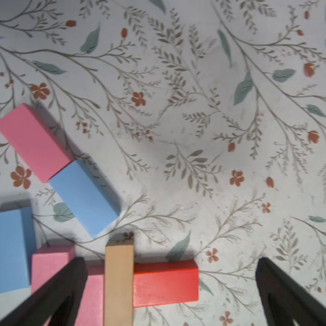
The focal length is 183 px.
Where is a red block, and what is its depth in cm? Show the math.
Pixel: (166, 283)
Opposite edges: (133, 285), (199, 282)
Span in the image = √((199 − 133)² + (285 − 282)²) = 66 px
Actual span ≈ 6.0 cm
Distance from the camera = focal length × actual span / span in the image = 183 × 6.0 / 66 = 16.6 cm
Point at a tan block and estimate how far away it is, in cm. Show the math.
Pixel: (119, 282)
Opposite edges: (104, 281), (133, 281)
Span in the image = 133 − 104 = 29 px
Actual span ≈ 2.5 cm
Distance from the camera = focal length × actual span / span in the image = 183 × 2.5 / 29 = 15.8 cm
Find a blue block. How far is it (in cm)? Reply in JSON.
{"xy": [8, 250], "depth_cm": 14.8}
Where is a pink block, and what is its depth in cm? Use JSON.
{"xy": [50, 262], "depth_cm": 15.2}
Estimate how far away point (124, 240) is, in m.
0.173
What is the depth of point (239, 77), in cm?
20.1
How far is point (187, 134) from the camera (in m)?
0.189
